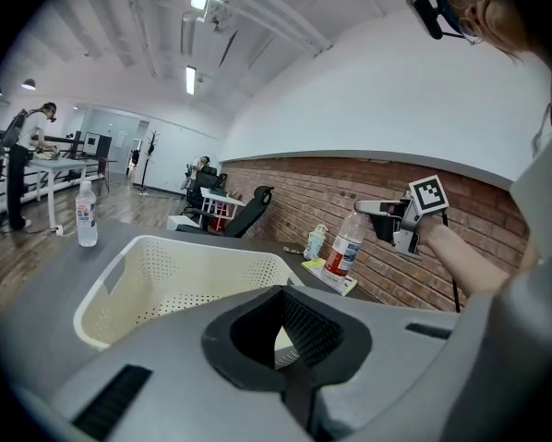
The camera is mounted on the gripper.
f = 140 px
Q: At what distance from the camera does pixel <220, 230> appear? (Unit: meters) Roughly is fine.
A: 2.61 meters.
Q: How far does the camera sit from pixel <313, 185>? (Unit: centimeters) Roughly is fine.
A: 103 centimeters.
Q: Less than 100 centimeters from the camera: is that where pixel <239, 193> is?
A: No.
